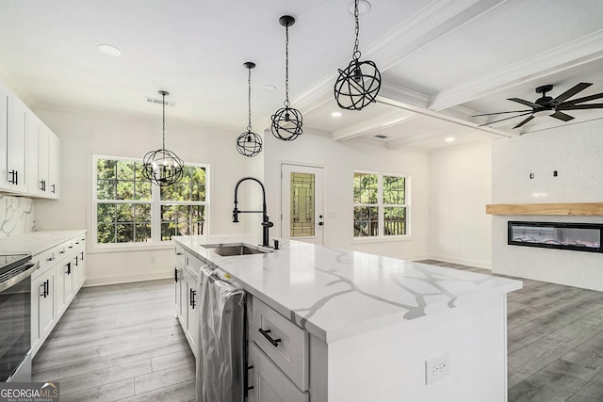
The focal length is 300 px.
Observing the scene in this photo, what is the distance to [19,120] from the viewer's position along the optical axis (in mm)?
2908

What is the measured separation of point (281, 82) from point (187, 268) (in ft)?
8.02

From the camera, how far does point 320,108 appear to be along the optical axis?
458 centimetres

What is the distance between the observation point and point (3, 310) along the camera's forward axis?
1524mm

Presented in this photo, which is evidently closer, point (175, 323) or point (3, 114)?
point (3, 114)

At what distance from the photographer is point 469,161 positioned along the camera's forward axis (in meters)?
6.60

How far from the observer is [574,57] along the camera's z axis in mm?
2830

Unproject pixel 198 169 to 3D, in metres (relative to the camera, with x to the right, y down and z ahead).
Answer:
(-1.90, -0.57, 5.61)

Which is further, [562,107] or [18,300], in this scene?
[562,107]

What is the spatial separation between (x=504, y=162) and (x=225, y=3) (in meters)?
5.54

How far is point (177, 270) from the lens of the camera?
3.12 meters

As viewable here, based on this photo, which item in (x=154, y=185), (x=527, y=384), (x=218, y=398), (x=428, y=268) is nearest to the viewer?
(x=218, y=398)

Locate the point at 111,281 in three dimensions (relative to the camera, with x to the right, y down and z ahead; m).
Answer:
(-3.00, 1.28, 4.82)

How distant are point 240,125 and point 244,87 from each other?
1681 millimetres

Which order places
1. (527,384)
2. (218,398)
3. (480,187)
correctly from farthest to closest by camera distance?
(480,187) > (527,384) > (218,398)

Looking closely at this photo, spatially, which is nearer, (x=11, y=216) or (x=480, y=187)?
(x=11, y=216)

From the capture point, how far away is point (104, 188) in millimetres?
4934

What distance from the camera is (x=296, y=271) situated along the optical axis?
5.06 feet

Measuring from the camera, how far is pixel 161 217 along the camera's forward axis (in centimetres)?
529

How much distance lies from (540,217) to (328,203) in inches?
144

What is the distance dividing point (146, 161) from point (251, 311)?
4.62 meters

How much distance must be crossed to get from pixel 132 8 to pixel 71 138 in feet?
10.4

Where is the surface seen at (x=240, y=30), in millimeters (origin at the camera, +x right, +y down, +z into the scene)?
(-529, -1485, 2652)
